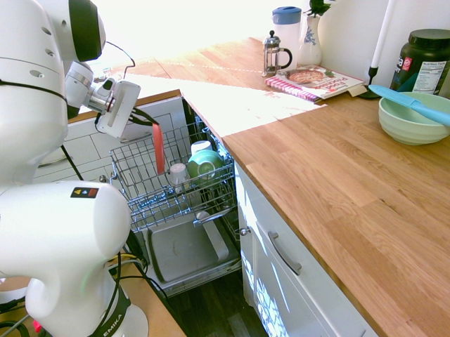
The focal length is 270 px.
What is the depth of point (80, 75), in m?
0.770
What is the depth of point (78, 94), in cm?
77.4
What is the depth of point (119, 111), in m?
0.915
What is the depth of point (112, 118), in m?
0.920
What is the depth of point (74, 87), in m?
0.763
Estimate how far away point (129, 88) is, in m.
0.894
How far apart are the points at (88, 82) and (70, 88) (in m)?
0.055
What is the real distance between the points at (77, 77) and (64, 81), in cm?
3.5
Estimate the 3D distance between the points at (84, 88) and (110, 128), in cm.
17.2
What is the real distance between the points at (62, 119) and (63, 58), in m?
0.222
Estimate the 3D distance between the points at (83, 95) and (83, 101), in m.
0.020
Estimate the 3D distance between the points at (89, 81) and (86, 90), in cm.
2.9
